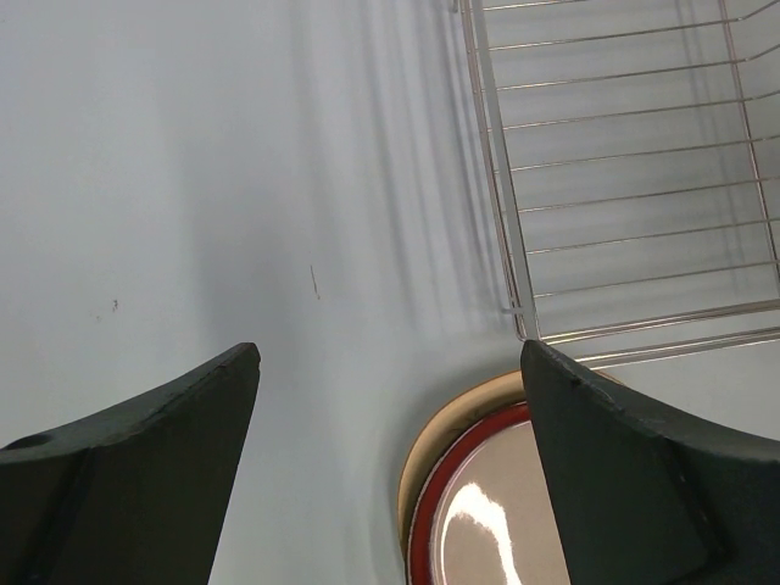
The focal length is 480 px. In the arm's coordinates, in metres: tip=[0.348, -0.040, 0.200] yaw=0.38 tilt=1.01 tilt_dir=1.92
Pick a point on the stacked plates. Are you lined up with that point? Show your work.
Stacked plates: at (488, 518)
Going straight down, the gripper lands at: (380, 355)
Gap right in the picture ≈ 0.071 m
Gap up in the picture ≈ -0.108 m
Picture right, in the arm's axes = (cos(yaw), sin(yaw)) = (cos(0.38), sin(0.38)) = (0.929, 0.371)
Picture up, in the arm's axes = (-sin(yaw), cos(yaw)) = (-0.371, 0.929)
Move = gap right × picture right + gap up × picture up = 0.071 × (0.929, 0.371) + (-0.108) × (-0.371, 0.929) = (0.106, -0.074) m
Goal = tip + move = (0.348, -0.040) + (0.106, -0.074) = (0.454, -0.114) m
Distance to move = √(0.106² + (-0.074)²) = 0.129 m
Lined up (within 0.02 m)? 0.129 ≥ 0.02, so no
